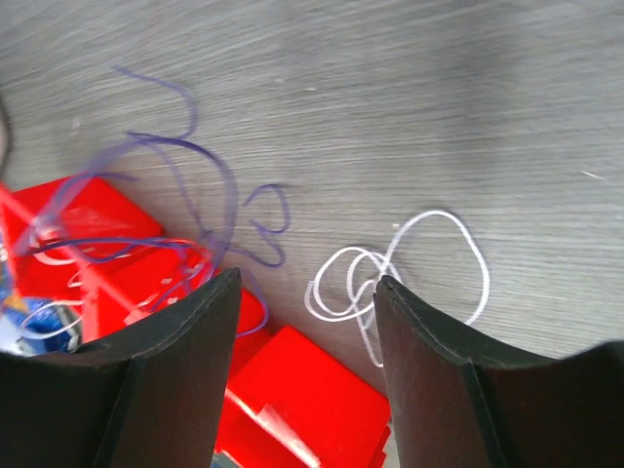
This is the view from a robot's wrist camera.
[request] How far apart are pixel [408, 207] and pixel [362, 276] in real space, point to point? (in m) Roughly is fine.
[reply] 0.06 m
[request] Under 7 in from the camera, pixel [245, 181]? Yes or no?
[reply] no
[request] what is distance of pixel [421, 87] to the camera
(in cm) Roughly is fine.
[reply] 18 cm
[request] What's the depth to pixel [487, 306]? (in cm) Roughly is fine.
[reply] 21 cm
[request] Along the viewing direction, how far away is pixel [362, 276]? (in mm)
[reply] 248 mm
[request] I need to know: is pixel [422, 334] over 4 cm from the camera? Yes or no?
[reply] yes
